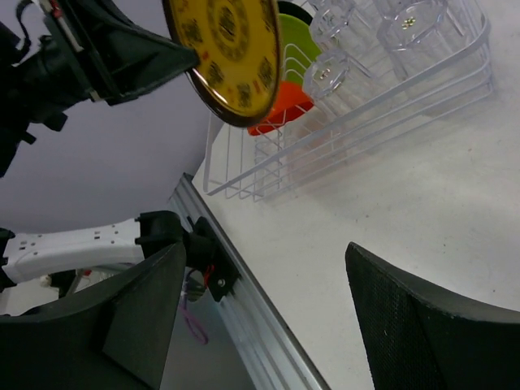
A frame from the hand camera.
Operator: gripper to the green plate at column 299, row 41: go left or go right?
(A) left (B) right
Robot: B
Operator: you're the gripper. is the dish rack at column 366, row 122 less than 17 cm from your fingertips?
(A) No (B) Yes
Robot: A
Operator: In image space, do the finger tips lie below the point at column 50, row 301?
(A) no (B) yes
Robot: A
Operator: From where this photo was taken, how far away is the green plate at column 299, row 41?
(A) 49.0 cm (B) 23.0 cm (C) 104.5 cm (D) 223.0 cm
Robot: A
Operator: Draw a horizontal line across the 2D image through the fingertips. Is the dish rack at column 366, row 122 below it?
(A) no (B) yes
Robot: A
